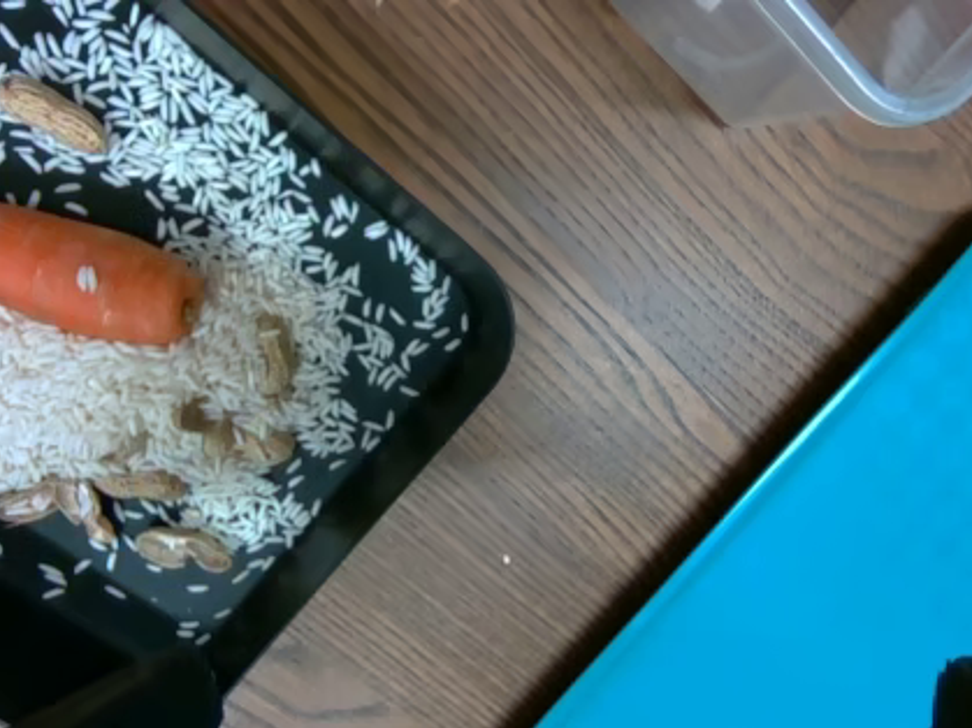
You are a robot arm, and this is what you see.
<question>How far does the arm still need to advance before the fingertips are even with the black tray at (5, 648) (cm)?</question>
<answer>Approx. 10.1 cm</answer>
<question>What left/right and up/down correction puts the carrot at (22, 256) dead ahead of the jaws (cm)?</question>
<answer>Left 14.5 cm and up 2.5 cm</answer>
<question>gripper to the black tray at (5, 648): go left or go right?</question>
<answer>Left</answer>
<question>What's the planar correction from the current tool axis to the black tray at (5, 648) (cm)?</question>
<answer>Left 17.3 cm and down 8.9 cm</answer>
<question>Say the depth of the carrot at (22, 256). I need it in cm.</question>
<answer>Approx. 19.6 cm</answer>
